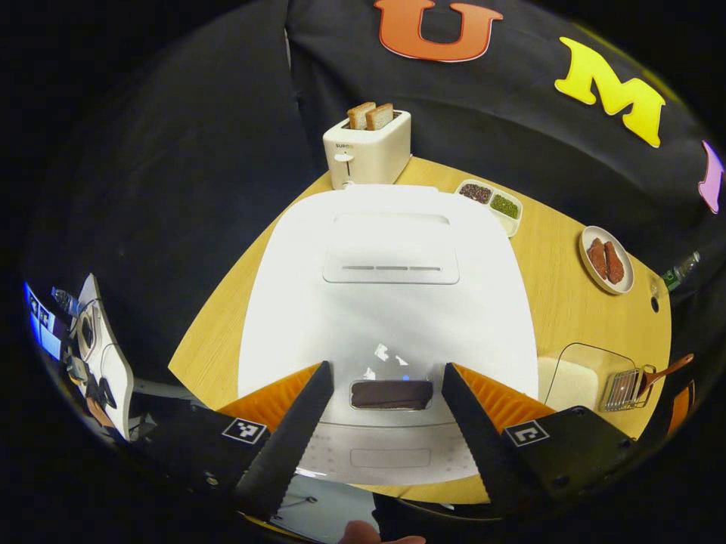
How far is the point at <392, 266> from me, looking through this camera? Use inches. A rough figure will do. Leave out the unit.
7
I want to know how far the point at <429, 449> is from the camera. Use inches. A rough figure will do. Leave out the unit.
4
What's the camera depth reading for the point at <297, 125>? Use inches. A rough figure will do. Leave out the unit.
22
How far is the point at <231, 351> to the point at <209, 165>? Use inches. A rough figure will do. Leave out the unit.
20
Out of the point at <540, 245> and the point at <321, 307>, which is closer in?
point at <321, 307>
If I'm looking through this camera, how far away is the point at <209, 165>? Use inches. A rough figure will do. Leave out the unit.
18
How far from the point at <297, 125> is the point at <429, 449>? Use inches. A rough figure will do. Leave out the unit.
32
